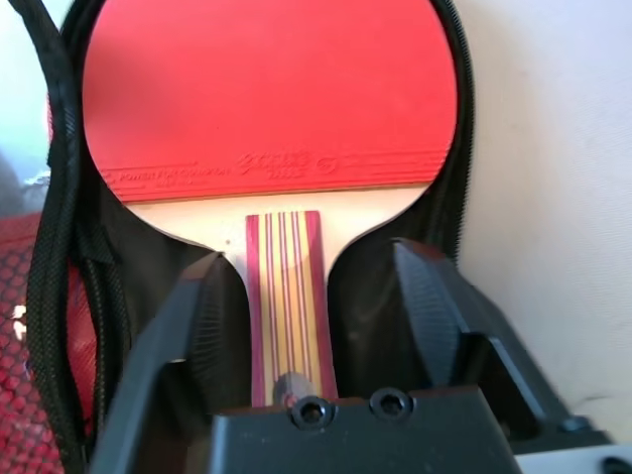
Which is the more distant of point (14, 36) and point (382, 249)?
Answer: Point (14, 36) is the more distant one.
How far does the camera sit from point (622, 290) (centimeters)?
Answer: It's roughly 14.4 centimetres from the lens.
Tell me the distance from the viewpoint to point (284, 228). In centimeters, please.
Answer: Depth: 14.5 centimetres.
